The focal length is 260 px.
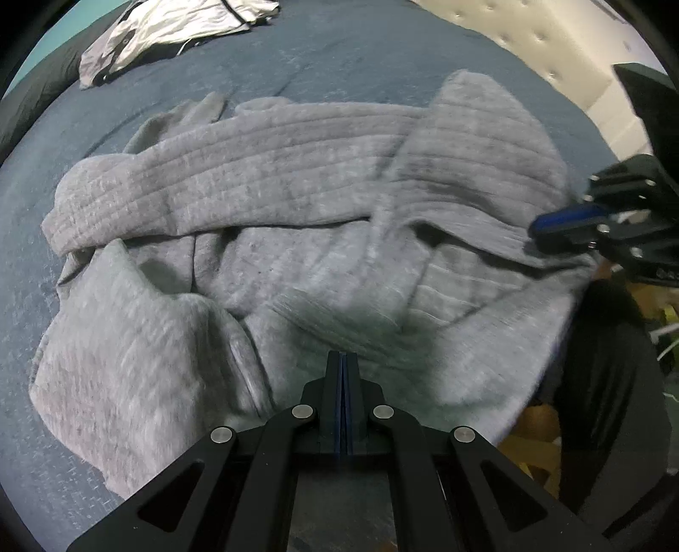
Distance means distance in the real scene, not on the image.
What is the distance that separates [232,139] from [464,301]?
0.705 feet

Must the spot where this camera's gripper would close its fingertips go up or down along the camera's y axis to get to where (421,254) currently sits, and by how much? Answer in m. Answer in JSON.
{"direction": "up", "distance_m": 0.061}

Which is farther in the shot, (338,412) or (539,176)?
(539,176)

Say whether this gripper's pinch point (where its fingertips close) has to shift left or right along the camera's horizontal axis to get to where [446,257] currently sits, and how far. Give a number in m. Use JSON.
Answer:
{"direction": "right", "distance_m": 0.086}

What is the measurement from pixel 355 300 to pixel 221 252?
0.110m

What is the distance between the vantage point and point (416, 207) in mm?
206

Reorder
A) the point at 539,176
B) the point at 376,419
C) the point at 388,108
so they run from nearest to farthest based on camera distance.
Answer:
the point at 376,419 → the point at 539,176 → the point at 388,108

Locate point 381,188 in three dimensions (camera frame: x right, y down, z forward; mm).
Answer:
(34, -85, 213)

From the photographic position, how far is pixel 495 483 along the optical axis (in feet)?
0.166

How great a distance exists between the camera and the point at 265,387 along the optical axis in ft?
0.535

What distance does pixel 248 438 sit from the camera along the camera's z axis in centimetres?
7.1

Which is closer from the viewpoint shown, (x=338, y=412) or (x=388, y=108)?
(x=338, y=412)

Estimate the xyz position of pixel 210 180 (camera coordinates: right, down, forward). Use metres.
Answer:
(-0.093, -0.075, 0.157)

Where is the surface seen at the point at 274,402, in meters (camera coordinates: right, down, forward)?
(-0.046, 0.079, 0.163)

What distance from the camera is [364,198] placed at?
20.7cm

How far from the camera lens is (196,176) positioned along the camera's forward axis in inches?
5.85

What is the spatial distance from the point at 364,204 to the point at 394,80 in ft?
0.882

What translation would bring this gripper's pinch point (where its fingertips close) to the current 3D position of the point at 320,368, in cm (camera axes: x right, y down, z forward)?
(-1.4, 2.0, 4.3)

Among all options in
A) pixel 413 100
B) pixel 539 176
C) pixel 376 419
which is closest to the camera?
pixel 376 419

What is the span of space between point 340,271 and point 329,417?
0.423ft

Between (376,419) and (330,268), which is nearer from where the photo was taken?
(376,419)

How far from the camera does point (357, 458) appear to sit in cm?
6.7

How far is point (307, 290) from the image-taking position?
18.8 cm

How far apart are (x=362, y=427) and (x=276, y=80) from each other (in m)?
0.383

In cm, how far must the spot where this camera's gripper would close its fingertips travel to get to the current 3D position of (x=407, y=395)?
7.2

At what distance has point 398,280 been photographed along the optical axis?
195 mm

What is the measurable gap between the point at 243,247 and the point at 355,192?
0.099m
